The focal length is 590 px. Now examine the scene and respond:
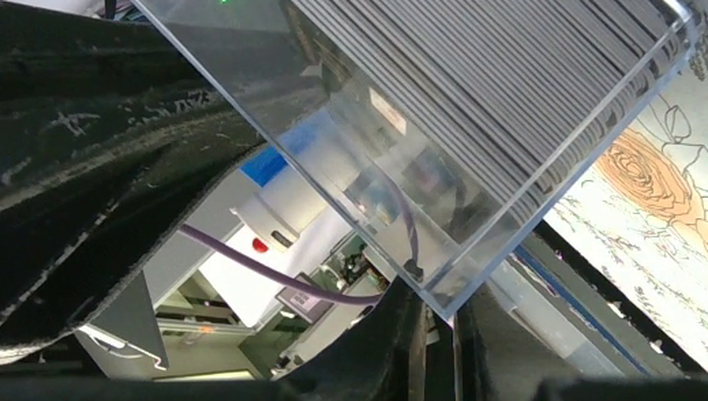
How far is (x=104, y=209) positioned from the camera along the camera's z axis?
11.8 centimetres

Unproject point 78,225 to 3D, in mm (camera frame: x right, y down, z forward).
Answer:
(-49, 5, 116)

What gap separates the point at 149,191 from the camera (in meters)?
0.133

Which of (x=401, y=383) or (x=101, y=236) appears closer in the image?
(x=401, y=383)

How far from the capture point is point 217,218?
82.8 cm

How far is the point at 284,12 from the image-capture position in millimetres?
92

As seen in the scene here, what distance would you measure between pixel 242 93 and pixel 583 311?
29.9 cm

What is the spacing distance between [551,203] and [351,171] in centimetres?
3.1

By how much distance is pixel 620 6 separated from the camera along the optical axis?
0.086 meters

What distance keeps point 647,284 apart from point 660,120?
113 mm

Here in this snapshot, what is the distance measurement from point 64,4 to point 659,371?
2.258ft

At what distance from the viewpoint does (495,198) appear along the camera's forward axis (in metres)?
0.086

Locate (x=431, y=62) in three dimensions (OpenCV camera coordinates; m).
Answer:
(0.012, -0.021, 0.089)

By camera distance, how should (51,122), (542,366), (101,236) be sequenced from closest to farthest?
(542,366) → (51,122) → (101,236)

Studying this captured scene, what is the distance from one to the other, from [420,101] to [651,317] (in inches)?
8.09

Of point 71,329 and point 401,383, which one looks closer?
point 401,383

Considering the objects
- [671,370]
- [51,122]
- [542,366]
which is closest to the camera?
[542,366]

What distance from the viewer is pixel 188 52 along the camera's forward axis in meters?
0.092

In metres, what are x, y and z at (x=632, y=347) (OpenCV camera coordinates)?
(0.152, 0.081, 0.304)

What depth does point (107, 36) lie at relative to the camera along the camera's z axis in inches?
4.19

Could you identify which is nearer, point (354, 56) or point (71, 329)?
point (354, 56)

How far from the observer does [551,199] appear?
0.284 ft
